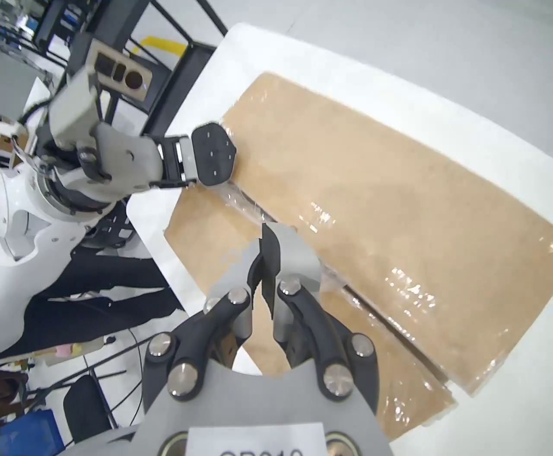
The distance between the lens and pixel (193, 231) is 9.7 inches.
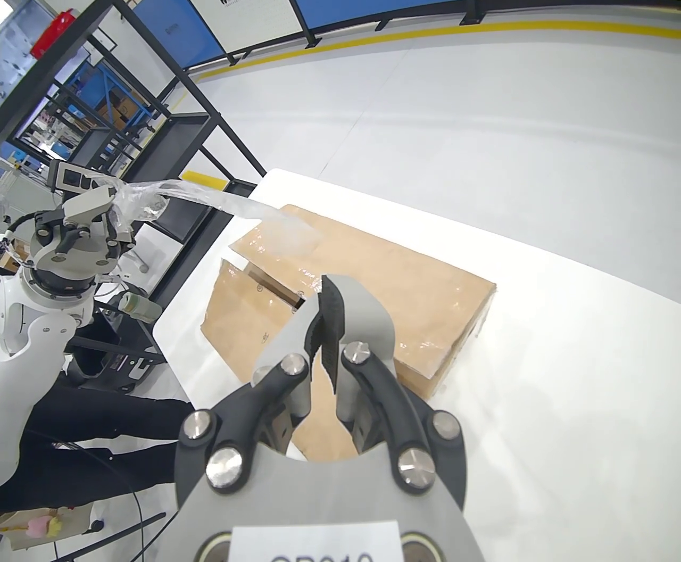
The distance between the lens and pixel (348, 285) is 4.2 inches.
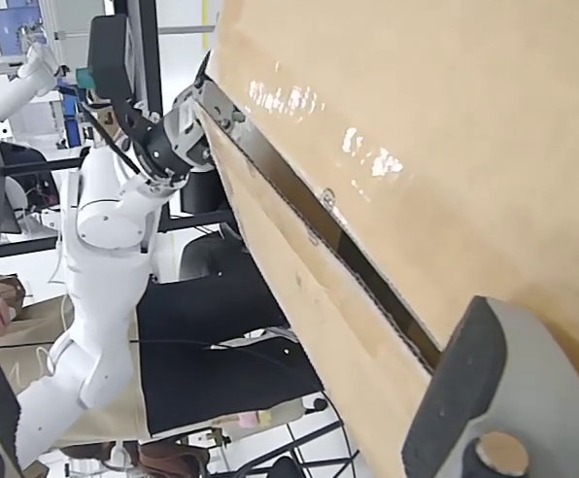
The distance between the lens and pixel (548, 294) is 4.1 inches.
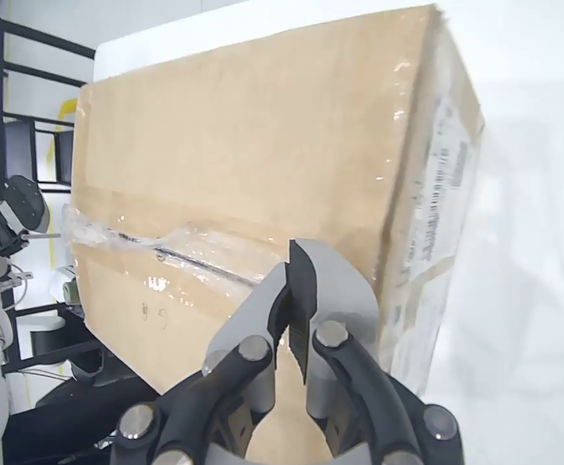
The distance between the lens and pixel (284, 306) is 4.0 inches.
